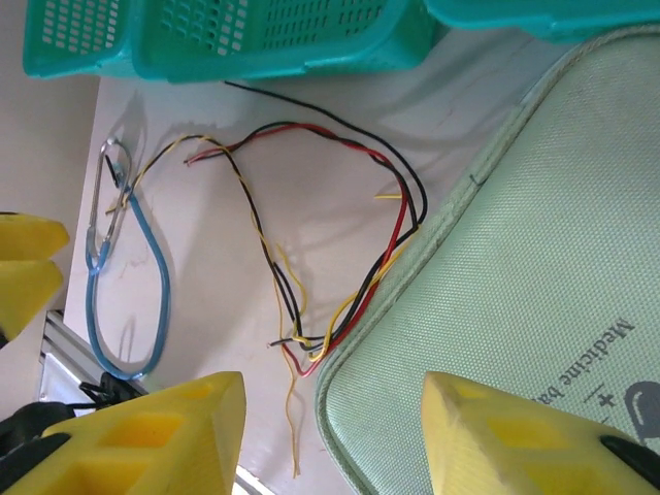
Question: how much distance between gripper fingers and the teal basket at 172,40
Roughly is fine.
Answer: 36 centimetres

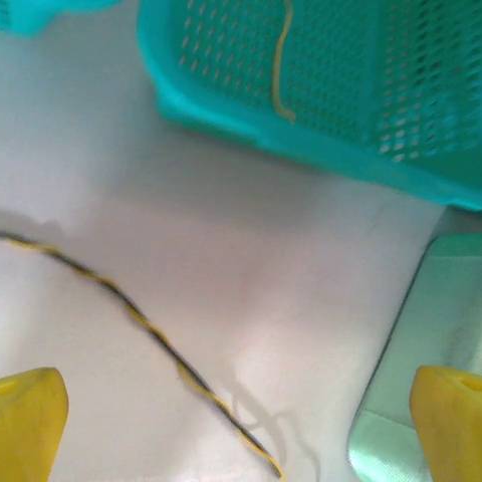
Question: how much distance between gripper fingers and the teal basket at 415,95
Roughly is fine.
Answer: 32 centimetres

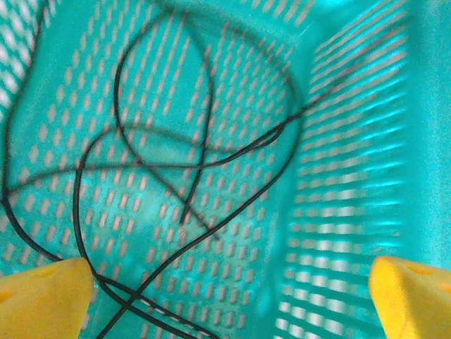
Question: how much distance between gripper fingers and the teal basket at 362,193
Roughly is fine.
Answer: 10 centimetres

